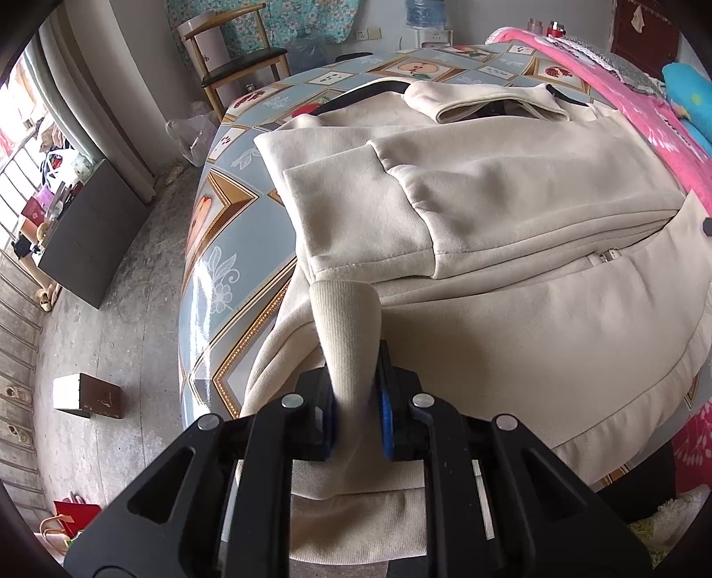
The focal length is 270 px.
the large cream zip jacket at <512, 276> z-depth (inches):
5.2
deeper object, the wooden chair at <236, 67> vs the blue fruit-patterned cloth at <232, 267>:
wooden chair
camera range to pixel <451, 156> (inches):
7.5
